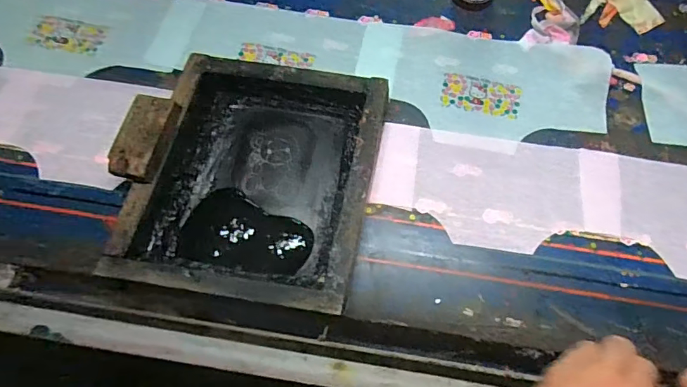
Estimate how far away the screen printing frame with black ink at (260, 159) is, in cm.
49.7
